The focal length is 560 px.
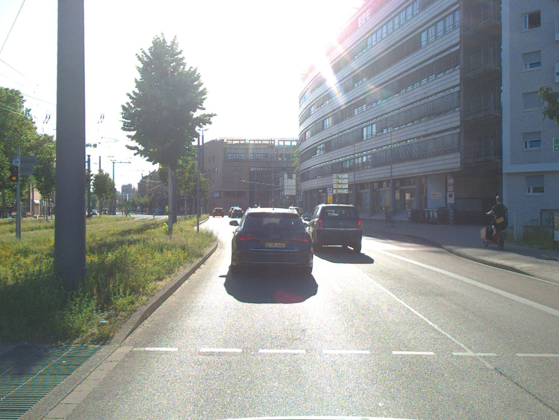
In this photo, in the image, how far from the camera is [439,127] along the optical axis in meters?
49.1

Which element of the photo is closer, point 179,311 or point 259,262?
point 179,311

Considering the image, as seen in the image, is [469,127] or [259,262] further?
[469,127]

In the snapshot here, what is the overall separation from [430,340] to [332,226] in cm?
1212

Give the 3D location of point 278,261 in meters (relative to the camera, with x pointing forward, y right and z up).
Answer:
(11.48, -0.02, -0.99)

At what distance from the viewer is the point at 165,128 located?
18.0 metres

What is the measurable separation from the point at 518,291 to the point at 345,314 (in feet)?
17.0

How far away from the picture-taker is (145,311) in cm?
783

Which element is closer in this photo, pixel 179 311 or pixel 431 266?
pixel 179 311

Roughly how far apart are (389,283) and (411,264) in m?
4.48

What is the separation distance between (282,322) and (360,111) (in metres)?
62.5

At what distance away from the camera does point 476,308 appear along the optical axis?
906 centimetres

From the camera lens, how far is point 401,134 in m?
56.4

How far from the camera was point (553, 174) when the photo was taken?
39702 mm

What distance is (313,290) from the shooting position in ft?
35.4

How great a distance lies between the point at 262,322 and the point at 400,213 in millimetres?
52633

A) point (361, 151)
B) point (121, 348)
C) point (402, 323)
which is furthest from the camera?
point (361, 151)

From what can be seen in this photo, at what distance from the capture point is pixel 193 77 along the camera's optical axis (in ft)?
59.2

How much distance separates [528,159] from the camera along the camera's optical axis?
40503mm

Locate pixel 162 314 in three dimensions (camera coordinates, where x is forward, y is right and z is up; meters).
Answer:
(8.31, -1.71, -1.45)

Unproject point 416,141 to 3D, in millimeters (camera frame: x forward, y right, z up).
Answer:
(53223, 13003, 6202)

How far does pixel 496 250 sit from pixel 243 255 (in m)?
11.6

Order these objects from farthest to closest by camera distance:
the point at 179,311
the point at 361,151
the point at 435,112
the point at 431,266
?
1. the point at 361,151
2. the point at 435,112
3. the point at 431,266
4. the point at 179,311
